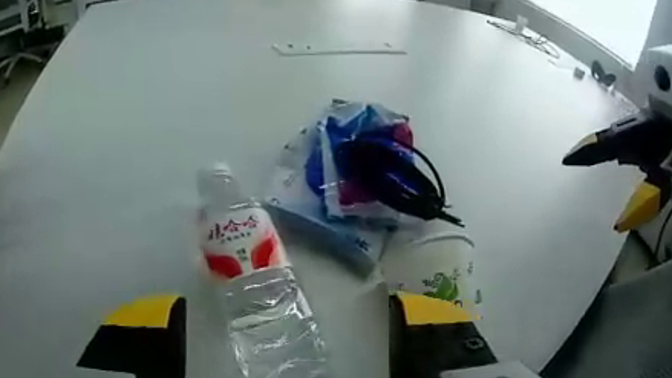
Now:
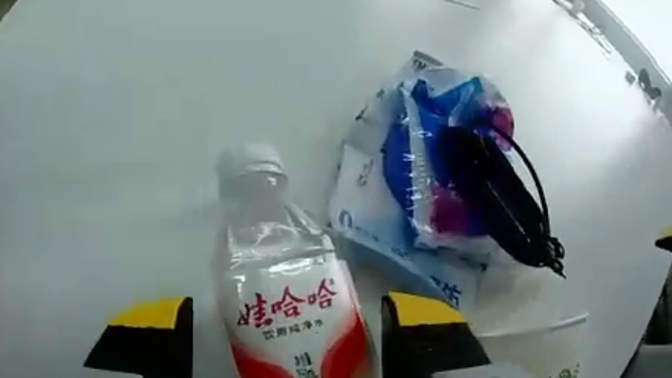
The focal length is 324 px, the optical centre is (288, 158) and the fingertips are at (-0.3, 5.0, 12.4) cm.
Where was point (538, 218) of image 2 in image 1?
[431, 189]
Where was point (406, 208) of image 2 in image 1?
[320, 196]
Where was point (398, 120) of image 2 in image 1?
[317, 145]
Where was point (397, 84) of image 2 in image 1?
[316, 123]
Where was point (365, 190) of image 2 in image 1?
[290, 188]
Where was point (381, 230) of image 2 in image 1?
[304, 210]
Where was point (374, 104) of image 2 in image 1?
[298, 138]
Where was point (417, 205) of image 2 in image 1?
[327, 192]
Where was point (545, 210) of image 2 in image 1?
[440, 184]
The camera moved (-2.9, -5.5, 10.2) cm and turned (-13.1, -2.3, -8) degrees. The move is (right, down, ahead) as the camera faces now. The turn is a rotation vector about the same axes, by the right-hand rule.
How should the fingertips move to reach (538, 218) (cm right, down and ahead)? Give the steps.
Match in image 1: (431, 189)
Lens distortion: too large to triangulate
Depth by eye ~ 17.1 cm
Right of the camera ~ 17.2 cm
Down from the camera ~ 4.1 cm
From the fingertips = (right, down, depth) - fingertips = (17.2, 4.1, 17.1) - (-0.3, 5.0, 12.4) = (17.5, -0.9, 4.7) cm
Between the fingers? no
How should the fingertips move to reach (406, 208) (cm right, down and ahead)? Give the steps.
Match in image 1: (320, 196)
Lens distortion: small
With the camera's turn undone = (320, 196) rotated by (13.1, 2.3, 8) degrees = (333, 127)
Shift in y = 127 - 208 = -81 px
Pixels from centre = 127 - 158 = -31 px
Depth = (focal length * move down - pixels from centre * move ahead) / shift = (324 * (-5.5) - (-31) * 10.2) / (-81) = (-1782 - (-316.2)) / (-81) = -1465.8 / (-81) = 18.1 cm
Right of the camera ~ 6.9 cm
Down from the camera ~ 3.0 cm
From the fingertips = (right, down, depth) - fingertips = (6.9, 3.0, 18.1) - (-0.3, 5.0, 12.4) = (7.2, -2.0, 5.7) cm
Between the fingers? no
